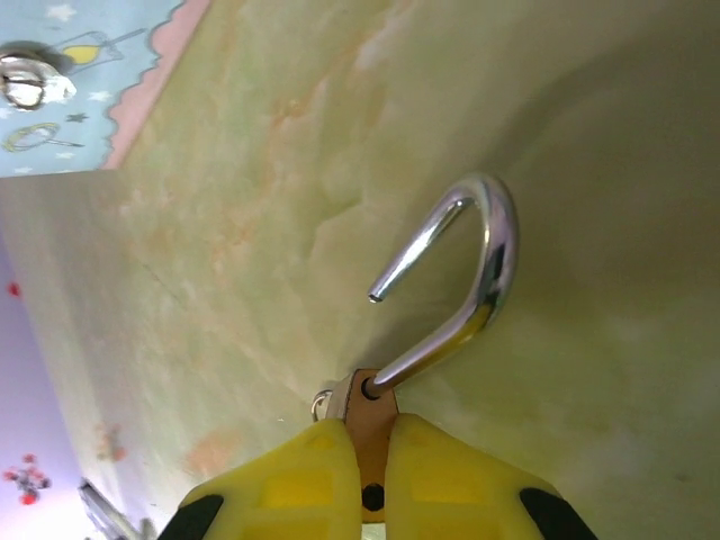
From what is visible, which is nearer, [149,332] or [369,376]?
[369,376]

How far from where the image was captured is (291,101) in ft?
0.355

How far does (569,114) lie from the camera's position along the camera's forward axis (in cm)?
6.5

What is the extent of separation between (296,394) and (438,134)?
0.095 meters

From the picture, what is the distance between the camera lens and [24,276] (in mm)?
529

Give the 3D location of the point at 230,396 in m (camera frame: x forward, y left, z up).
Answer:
(0.179, 0.055, -0.052)

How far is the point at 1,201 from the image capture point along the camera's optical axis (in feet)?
1.650

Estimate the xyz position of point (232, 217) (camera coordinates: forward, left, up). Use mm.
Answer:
(142, 42, 17)

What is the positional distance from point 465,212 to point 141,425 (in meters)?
0.302

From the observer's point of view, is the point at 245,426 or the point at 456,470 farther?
the point at 245,426

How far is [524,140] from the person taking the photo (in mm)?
71

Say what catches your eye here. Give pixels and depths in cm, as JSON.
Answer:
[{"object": "padlock", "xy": [366, 403], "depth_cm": 9.7}, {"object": "shackle", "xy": [497, 241], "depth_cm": 7.3}]

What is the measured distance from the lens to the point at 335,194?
0.105 metres

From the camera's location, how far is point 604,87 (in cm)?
6.1

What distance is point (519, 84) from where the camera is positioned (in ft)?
0.227

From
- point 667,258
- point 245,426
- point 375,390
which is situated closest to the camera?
point 667,258

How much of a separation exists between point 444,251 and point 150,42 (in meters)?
0.113

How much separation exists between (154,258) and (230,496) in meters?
0.163
